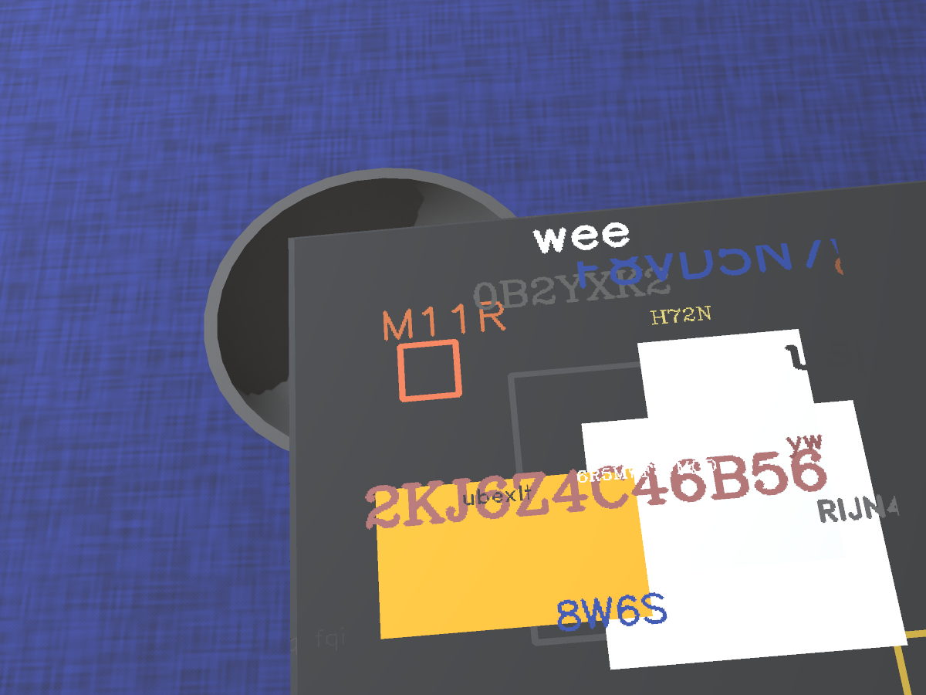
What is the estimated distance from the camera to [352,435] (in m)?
0.16

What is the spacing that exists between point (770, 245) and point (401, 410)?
0.04m

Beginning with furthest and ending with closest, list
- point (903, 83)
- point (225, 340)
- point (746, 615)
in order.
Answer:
point (903, 83), point (225, 340), point (746, 615)

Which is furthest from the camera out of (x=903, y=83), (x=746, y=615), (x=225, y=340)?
(x=903, y=83)

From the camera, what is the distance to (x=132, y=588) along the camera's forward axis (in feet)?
1.06

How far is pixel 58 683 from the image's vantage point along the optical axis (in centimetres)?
31.5

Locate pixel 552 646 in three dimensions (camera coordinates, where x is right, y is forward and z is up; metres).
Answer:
(0.009, 0.143, -0.029)

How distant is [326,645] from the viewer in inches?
5.68

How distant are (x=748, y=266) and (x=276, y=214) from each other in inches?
7.92

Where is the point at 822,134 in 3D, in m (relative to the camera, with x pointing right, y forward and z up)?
(0.090, 0.374, 0.053)

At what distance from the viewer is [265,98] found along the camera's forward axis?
0.39 m

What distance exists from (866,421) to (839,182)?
0.23 m

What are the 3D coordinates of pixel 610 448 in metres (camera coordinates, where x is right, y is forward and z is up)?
(0.015, 0.153, -0.010)

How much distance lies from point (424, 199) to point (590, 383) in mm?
202

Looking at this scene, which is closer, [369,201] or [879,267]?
[879,267]

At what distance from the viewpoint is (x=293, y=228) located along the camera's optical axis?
1.156ft

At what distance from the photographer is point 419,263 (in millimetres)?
166

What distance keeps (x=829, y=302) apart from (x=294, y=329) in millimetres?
58

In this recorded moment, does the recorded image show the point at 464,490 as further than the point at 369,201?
No

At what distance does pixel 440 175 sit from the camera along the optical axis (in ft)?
1.15

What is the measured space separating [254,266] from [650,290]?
0.20 m

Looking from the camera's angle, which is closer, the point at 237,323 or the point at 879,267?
the point at 879,267

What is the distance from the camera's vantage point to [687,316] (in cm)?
16.0
